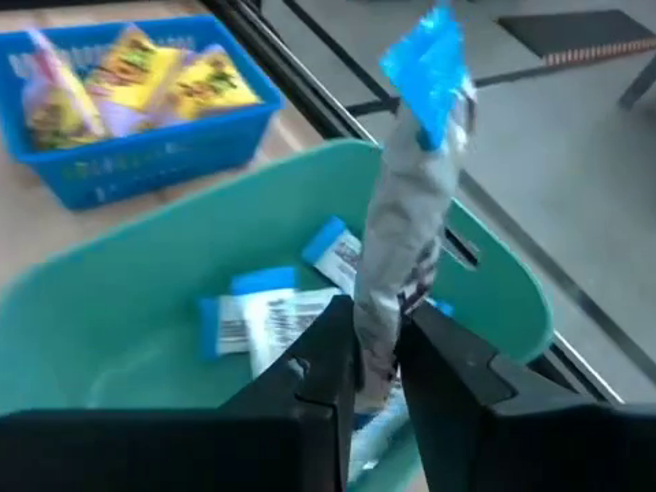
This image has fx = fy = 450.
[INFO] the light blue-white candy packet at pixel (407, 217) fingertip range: 0.04 m
